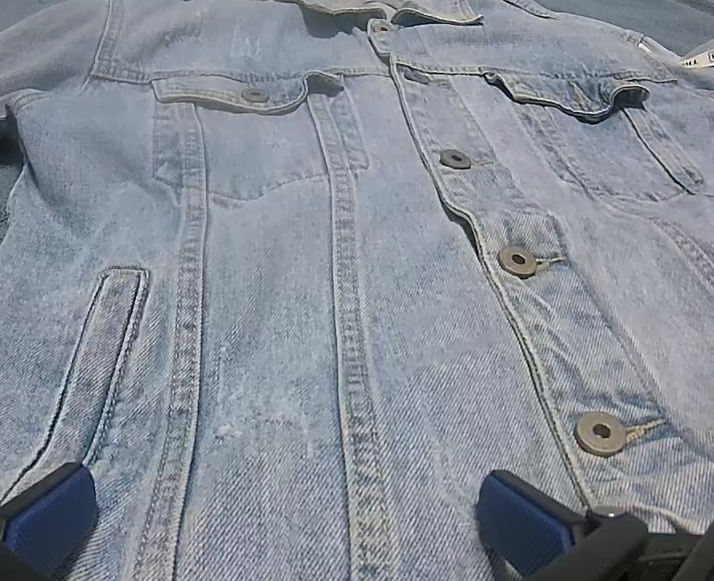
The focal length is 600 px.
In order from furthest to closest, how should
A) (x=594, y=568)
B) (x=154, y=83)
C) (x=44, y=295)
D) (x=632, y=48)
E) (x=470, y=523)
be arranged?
(x=632, y=48), (x=154, y=83), (x=44, y=295), (x=470, y=523), (x=594, y=568)

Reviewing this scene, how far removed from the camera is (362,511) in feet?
0.554

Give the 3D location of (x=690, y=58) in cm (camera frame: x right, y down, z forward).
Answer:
(36.0, -24.6, 52.9)

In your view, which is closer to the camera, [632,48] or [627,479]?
[627,479]

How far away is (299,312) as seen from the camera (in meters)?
0.251

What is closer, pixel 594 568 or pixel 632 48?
pixel 594 568

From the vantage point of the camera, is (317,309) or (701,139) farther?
(701,139)

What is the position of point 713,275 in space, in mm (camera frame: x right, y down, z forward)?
(173, -10, 252)

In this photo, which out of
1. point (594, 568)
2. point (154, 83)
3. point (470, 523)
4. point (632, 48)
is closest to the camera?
point (594, 568)

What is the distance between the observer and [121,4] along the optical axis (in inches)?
15.51

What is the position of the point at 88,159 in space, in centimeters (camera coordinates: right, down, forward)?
(-14.1, -7.2, 29.1)

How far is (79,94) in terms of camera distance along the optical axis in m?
0.356

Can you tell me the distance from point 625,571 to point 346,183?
0.252 metres

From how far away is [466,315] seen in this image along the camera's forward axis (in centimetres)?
24.2

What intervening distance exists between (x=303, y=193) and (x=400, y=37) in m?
0.254

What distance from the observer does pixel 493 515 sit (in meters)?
0.142

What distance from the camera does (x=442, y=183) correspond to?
32.8 cm

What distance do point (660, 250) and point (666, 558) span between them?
21.9cm

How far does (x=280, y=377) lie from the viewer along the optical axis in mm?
220

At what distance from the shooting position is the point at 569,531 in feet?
0.342

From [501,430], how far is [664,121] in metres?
0.360

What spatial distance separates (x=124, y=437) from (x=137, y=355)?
0.127 ft

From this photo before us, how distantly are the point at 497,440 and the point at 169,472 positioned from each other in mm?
107
